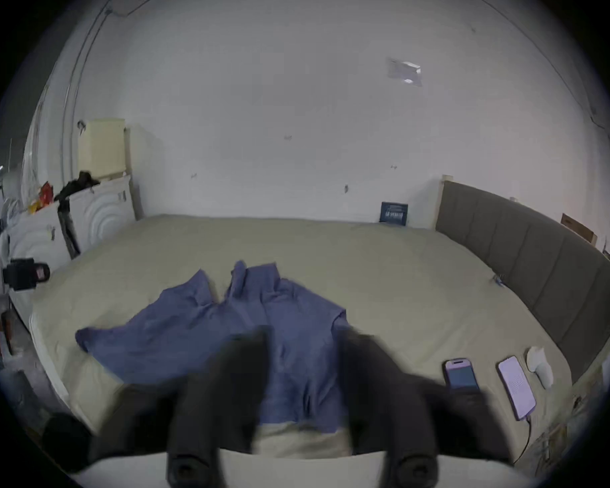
Point (285,157) is more remote from the camera than point (185,313) by 63 cm.
Measured from the camera, point (325,371) is 27 cm away.
In this image, the depth of point (296,181) is roughly 105 cm.
The depth of point (171,138) exceeds that of point (390,273) by 41 cm.
Taking depth into account, point (171,138) and point (196,171) are 34 cm apart.
A straight line from point (296,181) to point (390,273) would be 74 cm long.
